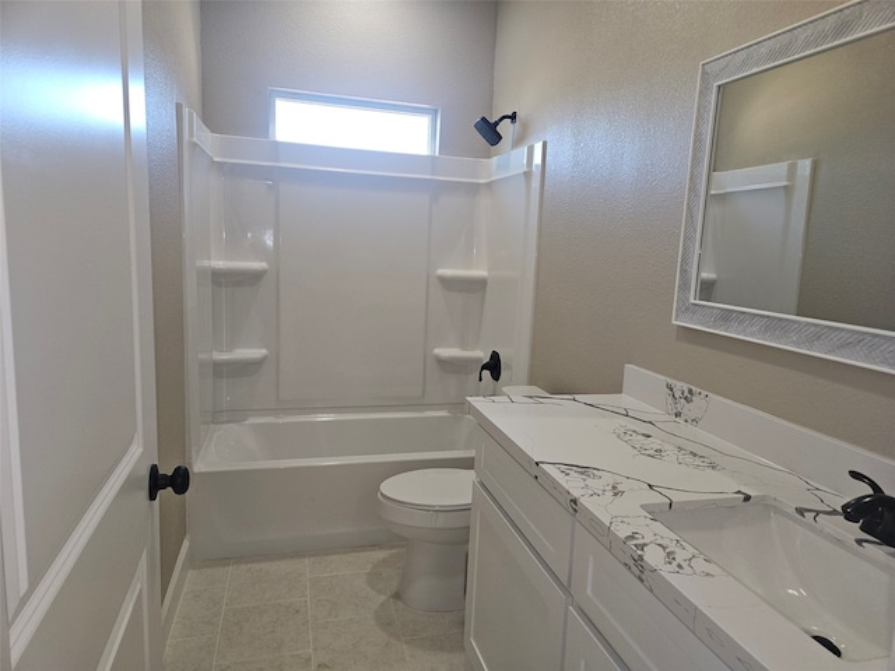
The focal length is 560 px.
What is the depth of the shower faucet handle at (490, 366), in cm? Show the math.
Endpoints: (494, 350), (494, 382)
Physical size ≈ 16.6 cm
Size in the image = 382 − 350 = 32 px
Depth = focal length × physical size ÷ size in the image = 560 × 16.6 ÷ 32 = 290.5 cm
